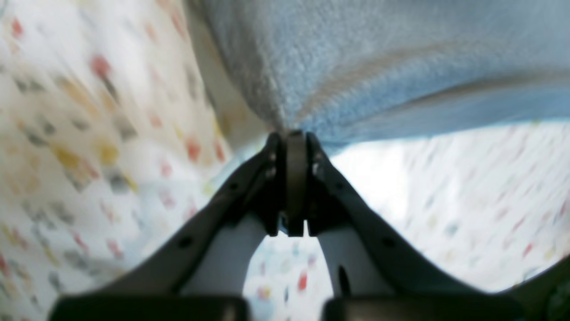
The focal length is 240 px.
Kindly provide the distance between the spot at (460, 179) and the spot at (108, 129). (Unit: inches)
11.2 in
Please tell me the depth of the spot at (162, 83) as seen from the camera. (Unit: inches)
6.7 in
Let me know the depth of the spot at (37, 228). (Unit: inches)
6.5 in
depth of the spot at (108, 129)
(Unit: inches)
6.6 in
How far is the spot at (63, 181) from where the picture was taken? (Unit: inches)
6.5 in
How far back from the lens is the spot at (79, 76)? (Unit: inches)
6.3 in
